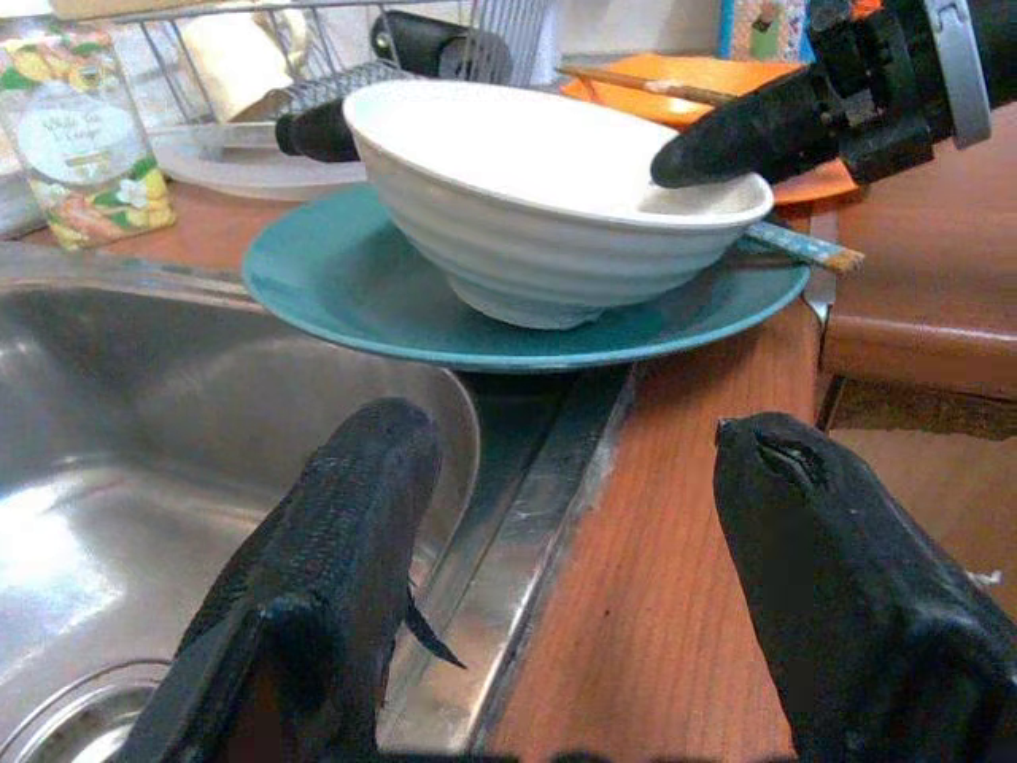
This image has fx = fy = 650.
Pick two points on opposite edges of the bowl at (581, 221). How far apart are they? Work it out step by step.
Physical span ≈ 12.2 cm
Opposite edges: (365, 164), (719, 258)
Span in the image = √((719 - 365)² + (258 - 164)²) = 366 px
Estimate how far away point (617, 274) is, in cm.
20.4
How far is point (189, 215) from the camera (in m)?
0.452
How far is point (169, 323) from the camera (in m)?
0.349
